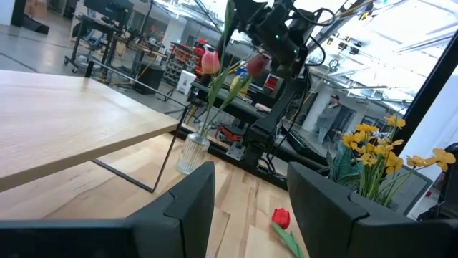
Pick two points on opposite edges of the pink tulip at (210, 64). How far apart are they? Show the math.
Real size ≈ 5.3 cm
Edge pixels: (210, 51), (210, 74)
Size in pixels = 74 − 51 = 23 px
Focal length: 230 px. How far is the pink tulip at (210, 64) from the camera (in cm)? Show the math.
Distance from the camera = focal length × real size / size in pixels = 230 × 5.3 / 23 = 53.0 cm
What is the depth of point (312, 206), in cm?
8.0
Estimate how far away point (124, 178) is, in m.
0.44
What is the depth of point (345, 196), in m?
0.07
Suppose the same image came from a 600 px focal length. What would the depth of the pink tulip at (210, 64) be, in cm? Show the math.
Distance from the camera = focal length × real size / size in pixels = 600 × 5.3 / 23 = 138.3 cm
